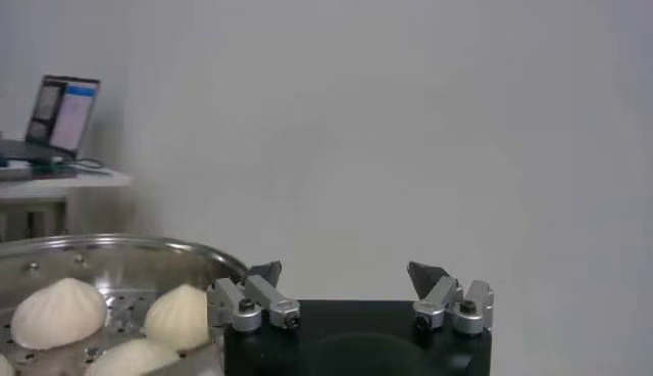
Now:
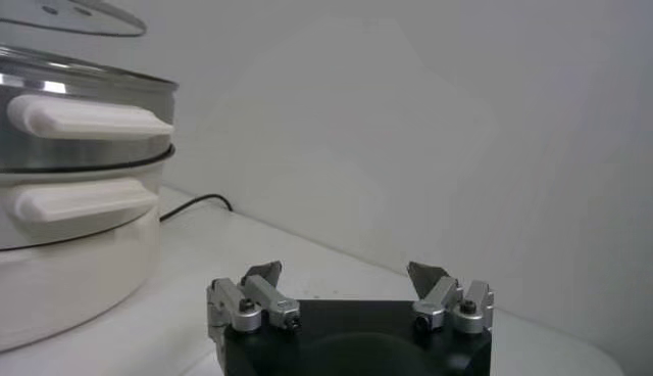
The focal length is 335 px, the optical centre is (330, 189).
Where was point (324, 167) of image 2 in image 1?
hidden
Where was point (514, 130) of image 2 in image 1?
out of view
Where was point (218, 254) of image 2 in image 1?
out of view
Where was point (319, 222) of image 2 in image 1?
out of view
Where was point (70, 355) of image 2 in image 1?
out of view
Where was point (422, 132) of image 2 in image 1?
[554, 312]
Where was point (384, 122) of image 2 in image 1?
[497, 291]
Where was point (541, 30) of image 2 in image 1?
out of view
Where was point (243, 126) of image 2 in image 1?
[330, 270]
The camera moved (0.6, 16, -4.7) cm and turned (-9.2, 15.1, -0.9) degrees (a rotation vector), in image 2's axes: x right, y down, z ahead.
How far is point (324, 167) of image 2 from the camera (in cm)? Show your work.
Same point in image 1: hidden, so can't triangulate
Estimated depth ~ 55.8 cm
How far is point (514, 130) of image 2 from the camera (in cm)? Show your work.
Same point in image 1: out of view, so can't triangulate
Estimated depth ~ 44.6 cm
